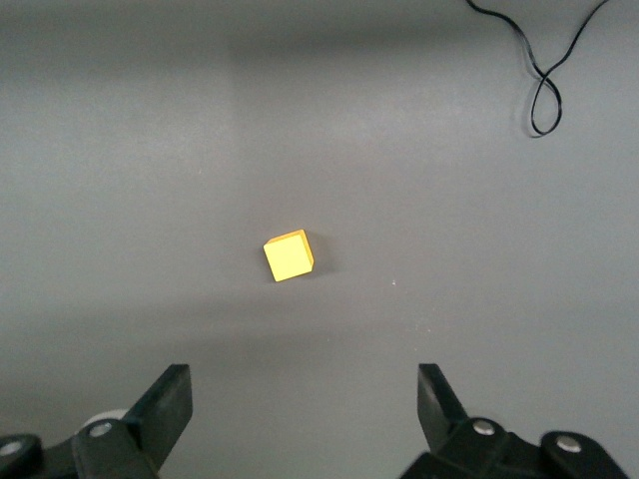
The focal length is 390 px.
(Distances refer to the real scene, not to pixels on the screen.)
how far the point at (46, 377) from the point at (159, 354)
The distance separating the point at (46, 377) and the point at (159, 354) is roughly 180 millimeters.
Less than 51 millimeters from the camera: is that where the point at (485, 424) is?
no
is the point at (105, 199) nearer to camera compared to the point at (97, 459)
no
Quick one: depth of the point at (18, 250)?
The depth of the point at (18, 250) is 549 millimeters.
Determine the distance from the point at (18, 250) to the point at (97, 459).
The real-world distance between the point at (18, 250) and the point at (97, 459) is approximately 597 millimeters.
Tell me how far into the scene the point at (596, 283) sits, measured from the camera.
The estimated depth of the point at (596, 283) from the camera is 539 millimeters.
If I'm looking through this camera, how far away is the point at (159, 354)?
The point at (159, 354) has a depth from the camera of 569 millimeters.
